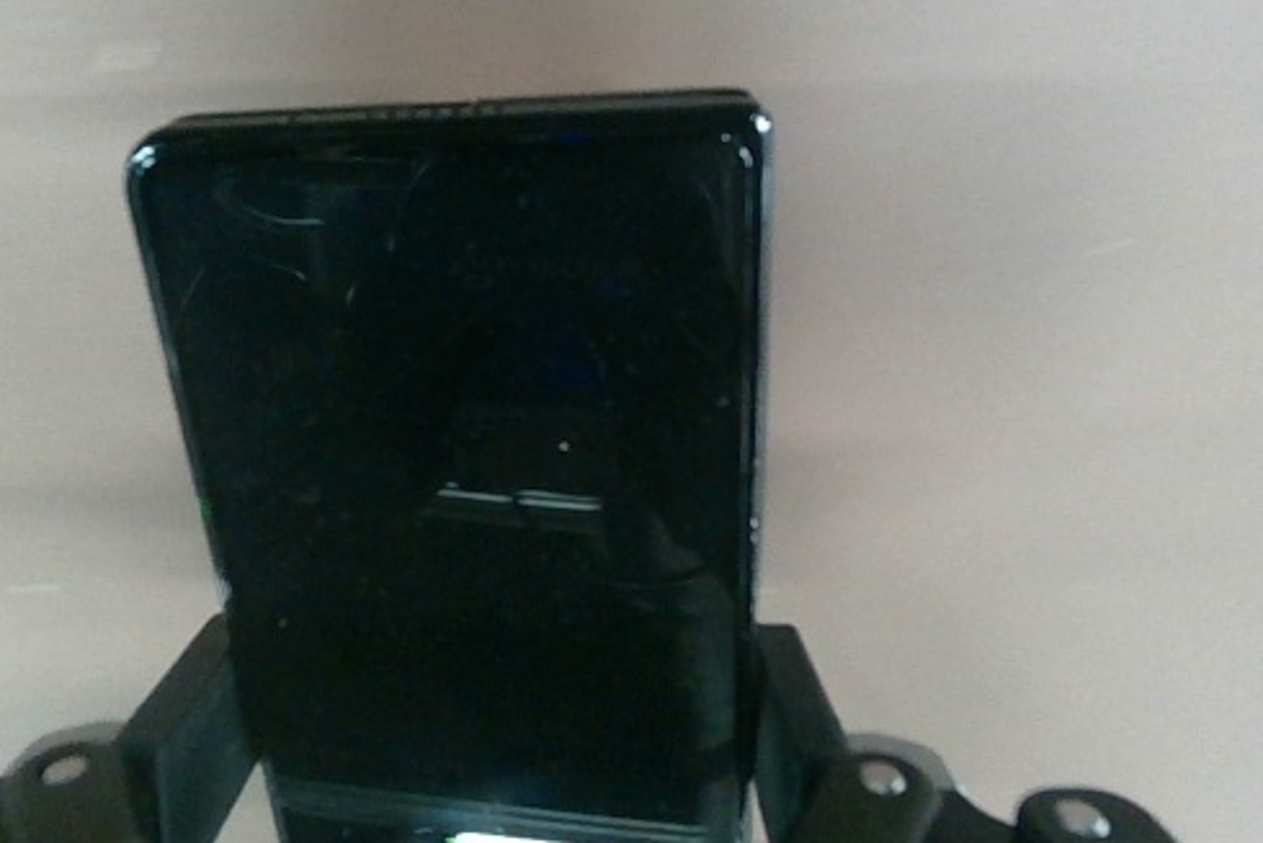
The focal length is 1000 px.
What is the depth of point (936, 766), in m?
0.113
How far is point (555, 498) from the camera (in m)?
0.122
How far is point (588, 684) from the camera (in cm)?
13.2
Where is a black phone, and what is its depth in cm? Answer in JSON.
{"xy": [460, 331], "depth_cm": 11.5}
